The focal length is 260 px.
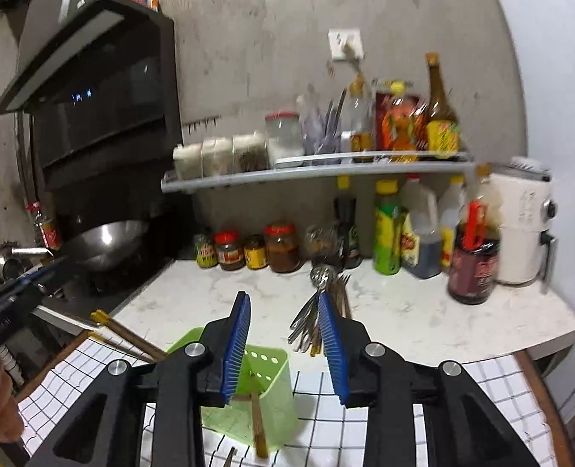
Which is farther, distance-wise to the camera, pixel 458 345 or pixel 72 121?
pixel 72 121

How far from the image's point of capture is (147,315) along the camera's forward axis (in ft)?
1.887

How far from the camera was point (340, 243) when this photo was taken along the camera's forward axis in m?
0.690

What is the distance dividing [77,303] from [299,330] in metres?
0.686

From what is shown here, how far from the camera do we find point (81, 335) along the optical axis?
0.471 meters

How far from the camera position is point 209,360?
0.076 metres

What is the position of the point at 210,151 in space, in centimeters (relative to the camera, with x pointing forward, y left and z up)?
(62.2, 19.5, 20.9)

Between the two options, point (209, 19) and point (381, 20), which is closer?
point (381, 20)

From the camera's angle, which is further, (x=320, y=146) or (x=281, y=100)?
(x=281, y=100)

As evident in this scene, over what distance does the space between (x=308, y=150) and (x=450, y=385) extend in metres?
0.595

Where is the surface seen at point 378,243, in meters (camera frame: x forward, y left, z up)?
(0.653, -0.235, -0.026)

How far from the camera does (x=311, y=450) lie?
0.248 meters

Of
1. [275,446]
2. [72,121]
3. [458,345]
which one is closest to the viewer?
[275,446]

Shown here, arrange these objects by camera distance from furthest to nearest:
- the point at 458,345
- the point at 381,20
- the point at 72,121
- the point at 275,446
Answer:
the point at 72,121 > the point at 381,20 > the point at 458,345 > the point at 275,446

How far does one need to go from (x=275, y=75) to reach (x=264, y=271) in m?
0.560

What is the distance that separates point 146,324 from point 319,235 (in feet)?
1.629

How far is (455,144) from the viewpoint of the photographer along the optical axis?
483 mm

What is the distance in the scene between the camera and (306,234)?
2.286 feet

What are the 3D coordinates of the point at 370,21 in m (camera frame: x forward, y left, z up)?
(0.512, -0.230, 0.578)

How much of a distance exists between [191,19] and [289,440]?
1052 millimetres

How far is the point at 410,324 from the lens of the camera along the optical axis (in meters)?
0.461

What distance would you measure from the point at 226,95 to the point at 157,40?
30.5 centimetres

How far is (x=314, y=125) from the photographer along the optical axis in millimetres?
573
